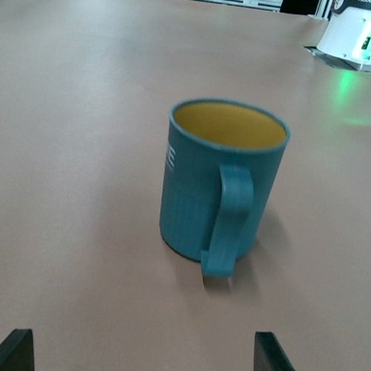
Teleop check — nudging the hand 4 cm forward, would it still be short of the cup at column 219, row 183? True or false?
True.
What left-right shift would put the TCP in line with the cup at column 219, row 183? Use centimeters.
About 4.1 cm to the right, I think.
